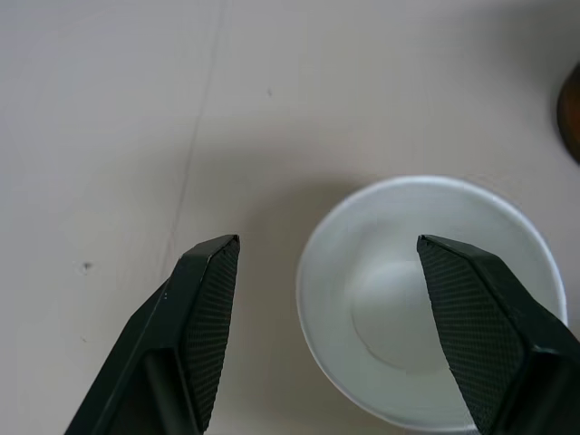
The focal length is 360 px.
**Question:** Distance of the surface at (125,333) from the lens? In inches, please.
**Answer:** About 2.5 inches.

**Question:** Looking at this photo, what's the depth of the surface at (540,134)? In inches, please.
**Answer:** About 8.0 inches.

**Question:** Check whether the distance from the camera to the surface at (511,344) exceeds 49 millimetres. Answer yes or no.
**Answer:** Yes.

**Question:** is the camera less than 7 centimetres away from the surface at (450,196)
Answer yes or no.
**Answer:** No.

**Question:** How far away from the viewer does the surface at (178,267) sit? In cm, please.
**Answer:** About 7.6 centimetres.

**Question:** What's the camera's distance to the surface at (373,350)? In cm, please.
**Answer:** About 17.0 centimetres.

